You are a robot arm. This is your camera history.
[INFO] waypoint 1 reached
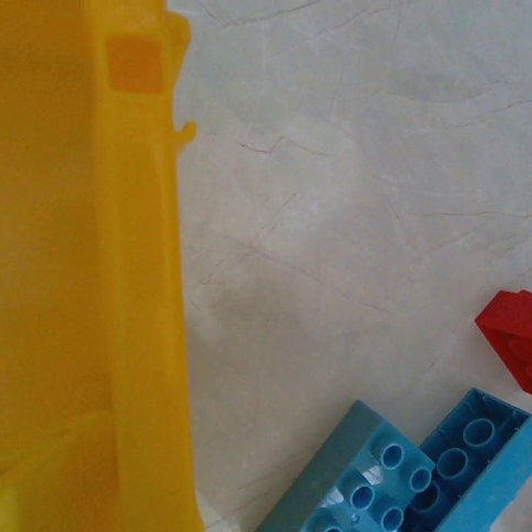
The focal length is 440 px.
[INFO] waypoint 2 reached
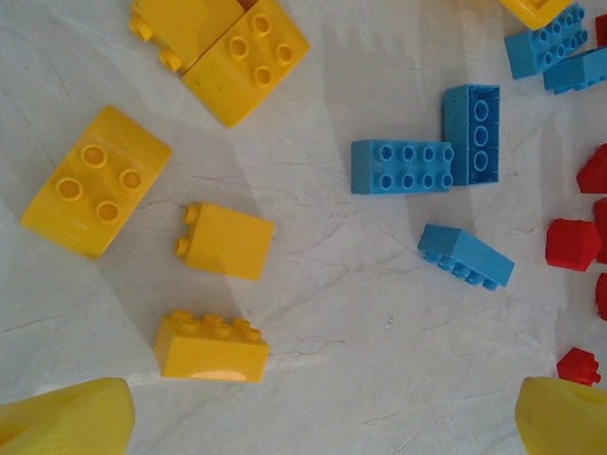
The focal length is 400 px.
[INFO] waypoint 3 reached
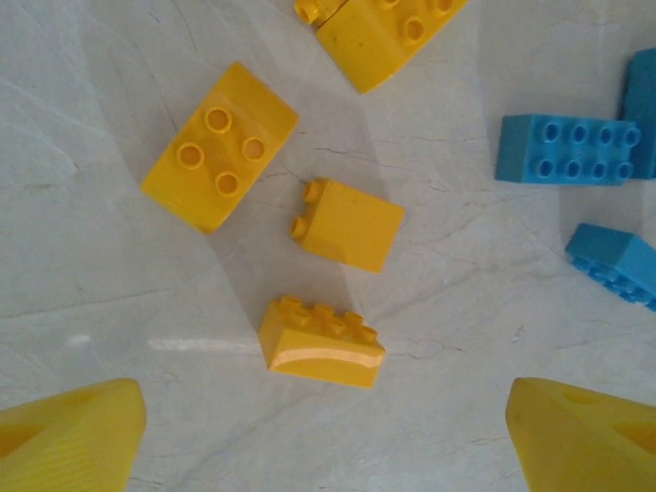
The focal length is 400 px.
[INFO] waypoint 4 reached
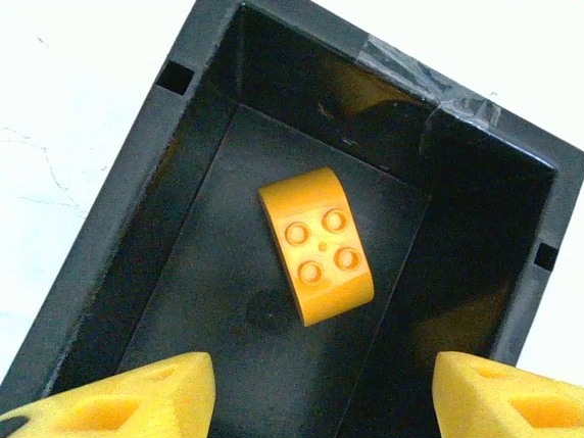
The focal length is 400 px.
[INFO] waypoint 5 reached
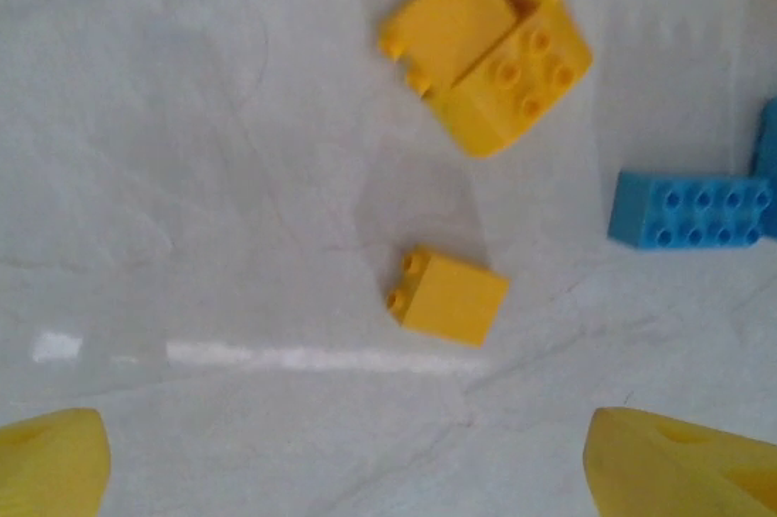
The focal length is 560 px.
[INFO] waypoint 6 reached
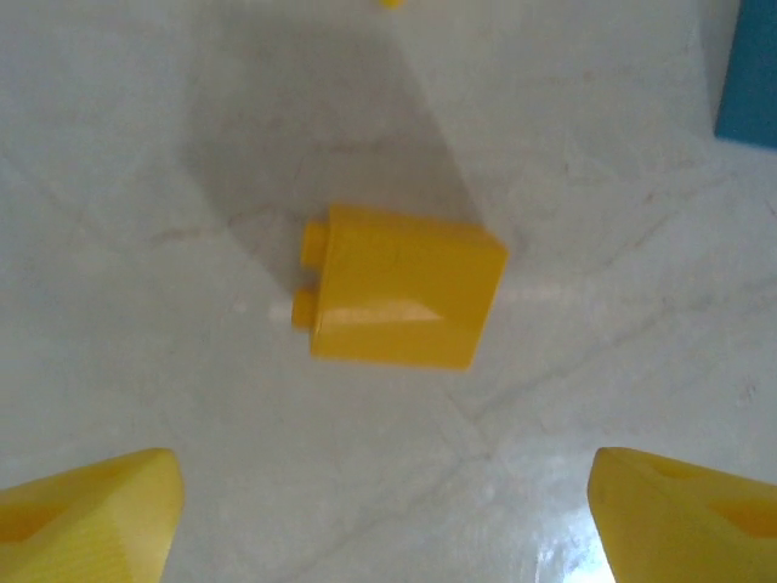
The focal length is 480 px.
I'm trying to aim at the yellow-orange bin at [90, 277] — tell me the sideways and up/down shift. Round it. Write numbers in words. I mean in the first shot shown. Seven centimetres left and two centimetres up
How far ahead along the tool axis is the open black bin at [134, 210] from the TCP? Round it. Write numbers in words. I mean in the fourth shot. Two centimetres
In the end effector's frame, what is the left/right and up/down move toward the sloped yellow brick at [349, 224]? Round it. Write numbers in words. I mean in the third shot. One centimetre right and one centimetre up
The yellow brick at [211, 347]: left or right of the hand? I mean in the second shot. Left
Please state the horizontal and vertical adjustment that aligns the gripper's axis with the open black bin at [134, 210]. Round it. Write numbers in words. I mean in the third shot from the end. Five centimetres left and three centimetres up
